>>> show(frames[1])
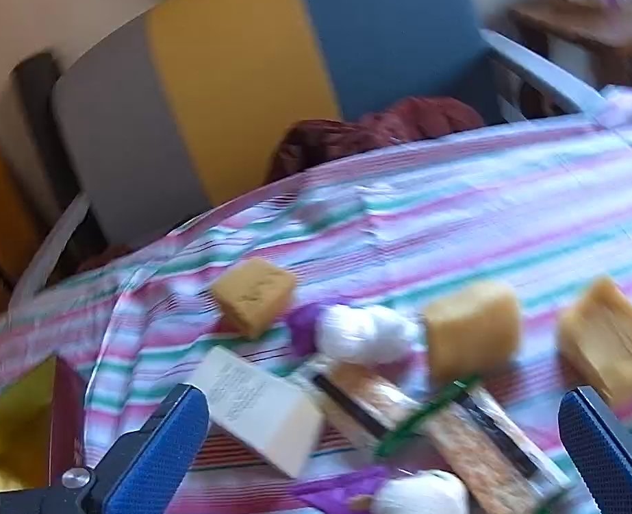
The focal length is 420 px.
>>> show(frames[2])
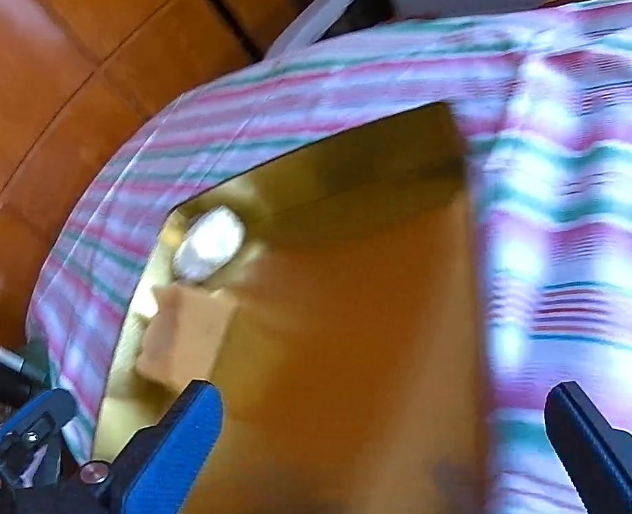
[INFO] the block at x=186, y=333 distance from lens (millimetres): 280
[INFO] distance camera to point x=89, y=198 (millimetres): 776
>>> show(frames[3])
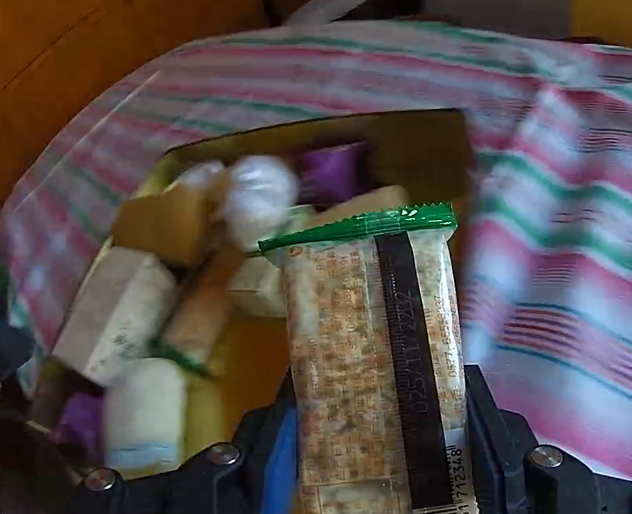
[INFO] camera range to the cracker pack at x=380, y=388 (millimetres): 102
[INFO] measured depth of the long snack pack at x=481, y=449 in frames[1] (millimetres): 210
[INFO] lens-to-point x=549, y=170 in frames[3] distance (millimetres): 271
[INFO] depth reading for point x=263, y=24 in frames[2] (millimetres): 1169
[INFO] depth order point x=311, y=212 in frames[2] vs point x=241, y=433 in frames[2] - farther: point x=311, y=212 in frames[2]
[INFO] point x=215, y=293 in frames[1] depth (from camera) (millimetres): 380
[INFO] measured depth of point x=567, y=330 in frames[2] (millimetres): 179
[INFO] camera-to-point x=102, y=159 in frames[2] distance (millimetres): 907
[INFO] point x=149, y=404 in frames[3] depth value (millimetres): 221
